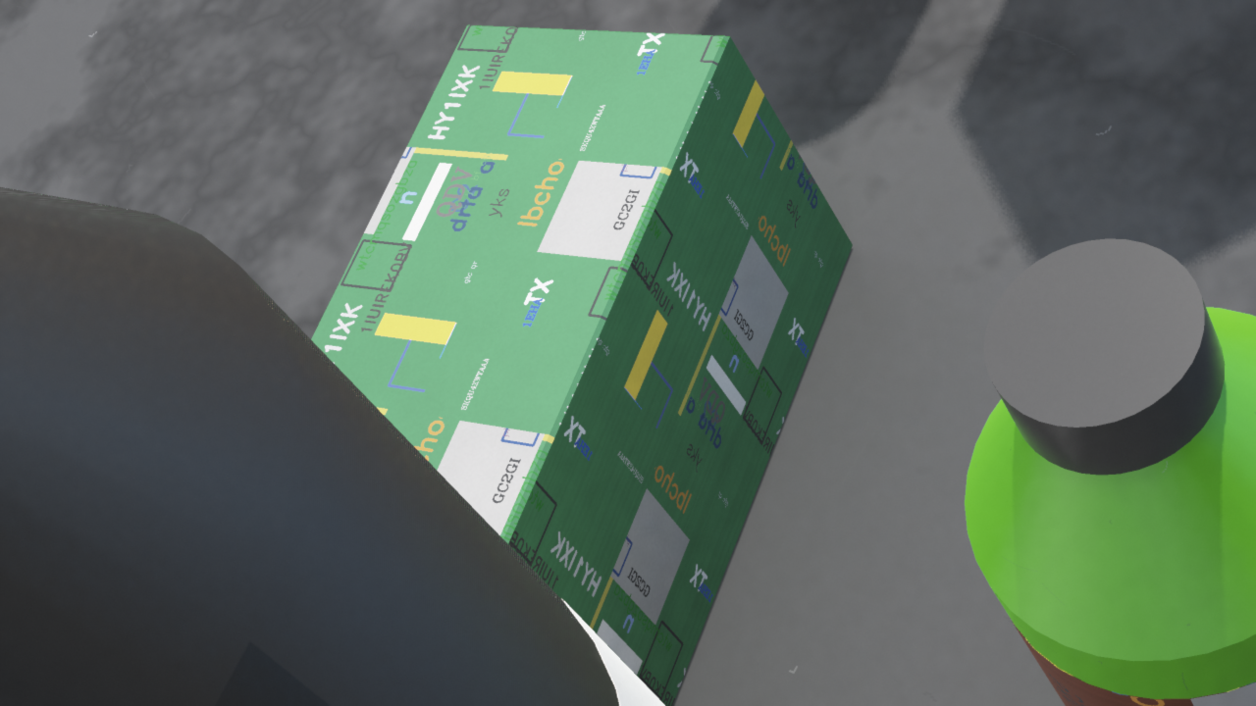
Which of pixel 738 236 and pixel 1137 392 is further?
pixel 738 236

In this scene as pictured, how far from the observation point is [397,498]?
0.754 ft

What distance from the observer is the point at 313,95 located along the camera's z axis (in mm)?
605

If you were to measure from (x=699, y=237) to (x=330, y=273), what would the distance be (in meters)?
0.151

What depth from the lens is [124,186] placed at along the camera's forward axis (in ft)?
2.025

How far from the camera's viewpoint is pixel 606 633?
0.430 metres

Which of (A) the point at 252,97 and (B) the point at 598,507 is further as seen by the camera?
(A) the point at 252,97

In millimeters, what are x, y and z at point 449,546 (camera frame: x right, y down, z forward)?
(-19, 21, 239)

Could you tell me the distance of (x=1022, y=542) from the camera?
0.323 m

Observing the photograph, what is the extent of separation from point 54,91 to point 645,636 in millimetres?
302

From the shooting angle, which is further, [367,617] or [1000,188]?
[1000,188]

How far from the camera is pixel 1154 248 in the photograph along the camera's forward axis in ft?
1.001

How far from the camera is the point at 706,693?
0.454m

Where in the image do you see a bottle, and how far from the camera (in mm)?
[1122,479], 306 mm

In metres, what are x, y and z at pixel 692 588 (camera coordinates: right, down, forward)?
(0.013, 0.048, 0.456)

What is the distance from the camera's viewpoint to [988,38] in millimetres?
516

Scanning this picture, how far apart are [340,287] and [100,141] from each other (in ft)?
0.685
